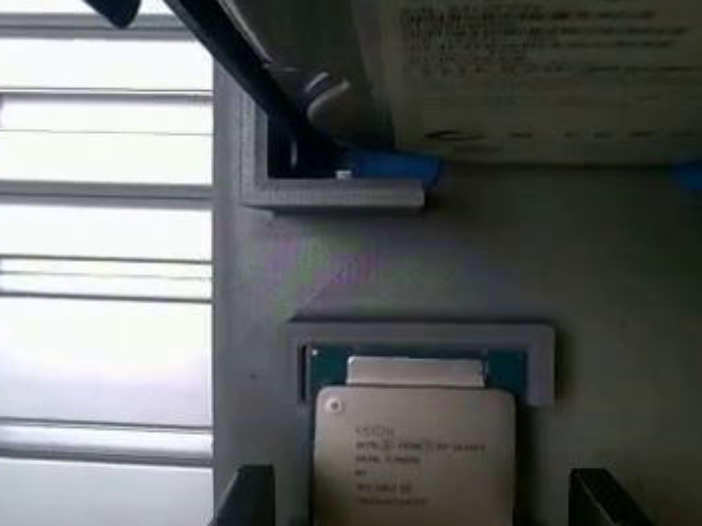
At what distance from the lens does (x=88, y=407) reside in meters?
0.19

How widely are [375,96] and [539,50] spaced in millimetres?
27

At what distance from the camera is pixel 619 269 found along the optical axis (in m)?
0.17

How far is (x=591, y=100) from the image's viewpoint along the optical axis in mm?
101

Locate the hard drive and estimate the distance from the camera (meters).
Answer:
(659, 44), 0.075 meters

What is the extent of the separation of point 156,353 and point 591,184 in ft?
0.35

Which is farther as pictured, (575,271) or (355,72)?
(575,271)

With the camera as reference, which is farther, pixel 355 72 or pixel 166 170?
pixel 166 170

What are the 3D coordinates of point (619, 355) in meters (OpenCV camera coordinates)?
(0.059, 0.020, 0.171)

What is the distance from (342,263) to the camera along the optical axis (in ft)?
0.57

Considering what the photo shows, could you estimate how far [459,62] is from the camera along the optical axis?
83 millimetres

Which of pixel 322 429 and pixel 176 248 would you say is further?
pixel 176 248

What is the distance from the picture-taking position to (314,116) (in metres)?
0.11

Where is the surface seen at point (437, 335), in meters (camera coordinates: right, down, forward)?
(0.018, 0.015, 0.164)

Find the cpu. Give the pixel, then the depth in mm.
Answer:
(415,473), 160 mm

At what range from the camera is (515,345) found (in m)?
0.16

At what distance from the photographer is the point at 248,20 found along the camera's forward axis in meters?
0.07

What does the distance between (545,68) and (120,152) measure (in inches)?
4.89

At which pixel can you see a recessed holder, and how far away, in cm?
(419, 339), 16.4 cm

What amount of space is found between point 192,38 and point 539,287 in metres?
0.10
